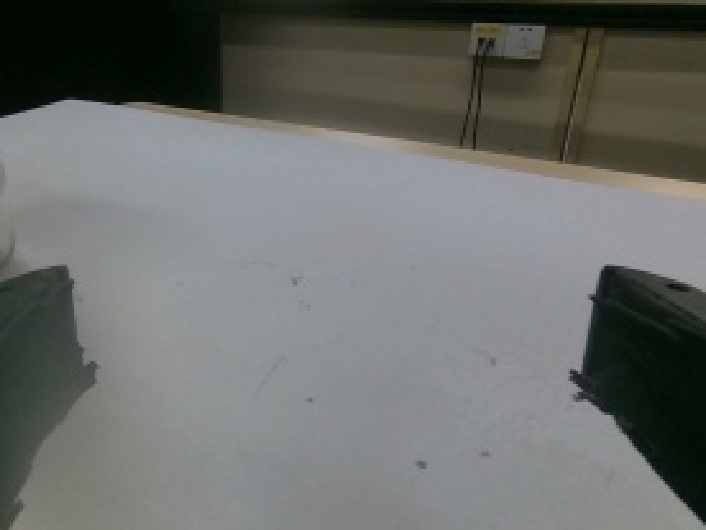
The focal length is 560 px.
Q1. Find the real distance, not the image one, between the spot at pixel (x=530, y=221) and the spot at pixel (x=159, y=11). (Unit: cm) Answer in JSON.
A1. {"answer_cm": 109.7}

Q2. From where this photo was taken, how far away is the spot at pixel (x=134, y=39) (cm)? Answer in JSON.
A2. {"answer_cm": 110.8}

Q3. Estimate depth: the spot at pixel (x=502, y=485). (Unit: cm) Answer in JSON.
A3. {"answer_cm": 18.2}

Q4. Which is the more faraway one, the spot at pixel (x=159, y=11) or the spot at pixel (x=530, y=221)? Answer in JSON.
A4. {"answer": "spot at pixel (x=159, y=11)"}

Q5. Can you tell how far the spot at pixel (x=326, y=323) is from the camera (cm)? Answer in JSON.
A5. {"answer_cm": 25.3}

